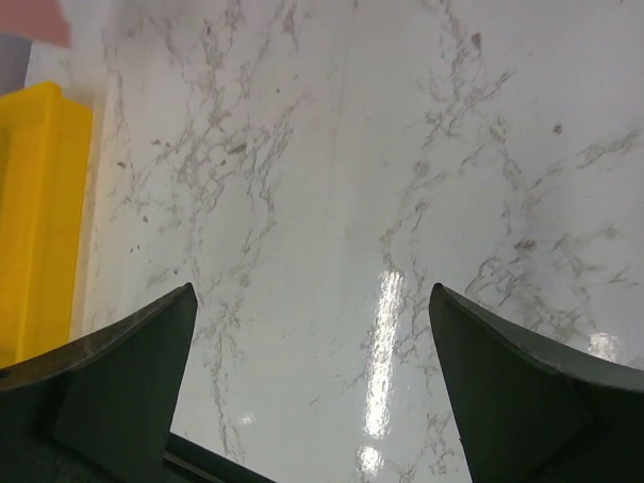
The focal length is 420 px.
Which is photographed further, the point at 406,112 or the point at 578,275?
the point at 406,112

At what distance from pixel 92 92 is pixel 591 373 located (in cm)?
65.2

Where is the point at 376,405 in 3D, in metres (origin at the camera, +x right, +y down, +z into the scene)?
(0.043, 0.129, 0.327)

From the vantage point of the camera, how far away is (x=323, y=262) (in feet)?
1.19

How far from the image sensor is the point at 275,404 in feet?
1.22

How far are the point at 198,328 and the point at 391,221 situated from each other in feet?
0.74

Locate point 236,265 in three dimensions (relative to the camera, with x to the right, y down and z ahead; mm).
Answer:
(-84, 24, 408)

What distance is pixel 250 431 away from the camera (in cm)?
38.0

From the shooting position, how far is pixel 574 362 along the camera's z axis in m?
0.08

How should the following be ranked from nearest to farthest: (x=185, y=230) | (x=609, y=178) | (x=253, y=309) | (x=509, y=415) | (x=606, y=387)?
1. (x=606, y=387)
2. (x=509, y=415)
3. (x=609, y=178)
4. (x=253, y=309)
5. (x=185, y=230)

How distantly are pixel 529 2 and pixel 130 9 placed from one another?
0.49 metres

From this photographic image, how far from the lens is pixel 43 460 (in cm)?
6.7

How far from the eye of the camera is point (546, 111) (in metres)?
0.29

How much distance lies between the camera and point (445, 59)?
33.0cm

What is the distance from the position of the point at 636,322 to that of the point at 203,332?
0.35 metres

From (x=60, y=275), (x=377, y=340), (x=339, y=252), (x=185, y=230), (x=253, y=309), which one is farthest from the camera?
(x=60, y=275)

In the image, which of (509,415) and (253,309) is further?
(253,309)

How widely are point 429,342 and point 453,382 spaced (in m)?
0.19

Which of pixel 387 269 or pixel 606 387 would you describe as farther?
pixel 387 269

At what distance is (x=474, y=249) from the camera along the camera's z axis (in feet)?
1.00

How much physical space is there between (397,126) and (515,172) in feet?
0.33

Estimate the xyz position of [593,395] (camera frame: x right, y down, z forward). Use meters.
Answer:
(0.041, 0.023, 0.063)

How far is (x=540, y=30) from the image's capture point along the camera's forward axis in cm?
29.9
